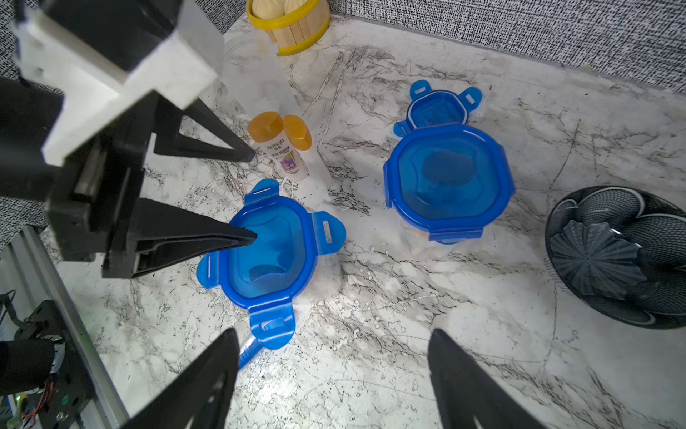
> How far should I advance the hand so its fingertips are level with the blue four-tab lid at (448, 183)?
10.6 cm
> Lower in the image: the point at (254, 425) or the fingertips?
the point at (254, 425)
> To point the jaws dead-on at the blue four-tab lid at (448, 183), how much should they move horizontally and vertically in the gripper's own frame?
8.4 cm to the right; 2.3 cm up
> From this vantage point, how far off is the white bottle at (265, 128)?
27.9 cm
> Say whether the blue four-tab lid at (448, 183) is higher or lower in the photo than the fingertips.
higher
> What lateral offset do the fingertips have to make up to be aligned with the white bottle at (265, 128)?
8.3 cm to the left
